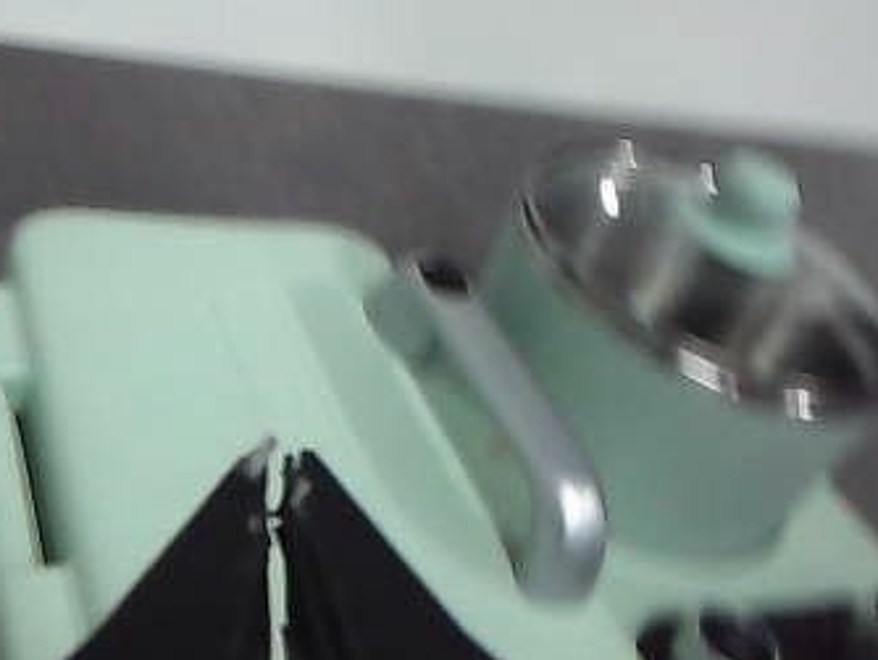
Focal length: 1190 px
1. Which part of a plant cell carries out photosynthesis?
The chloroplast
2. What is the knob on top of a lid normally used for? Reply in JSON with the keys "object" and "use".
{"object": "lid knob", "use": "gripping the lid to lift it off or put it back on"}
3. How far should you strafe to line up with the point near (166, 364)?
Around 1.5 in to the left.
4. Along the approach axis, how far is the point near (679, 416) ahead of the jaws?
About 10.2 in.
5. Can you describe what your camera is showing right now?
A blurry close-up shows my black gripper tips in front of a mint-green plastic-looking object with a silvery bar, next to a lidded container on the right.
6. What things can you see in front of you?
I can see a mint-green panel, a silvery bar, a green container with a shiny lid and knob, a dark grey surface and my black gripper tips.
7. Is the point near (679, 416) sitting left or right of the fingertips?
Confirmed: right.
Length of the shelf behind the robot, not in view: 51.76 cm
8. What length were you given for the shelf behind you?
51.76 cm
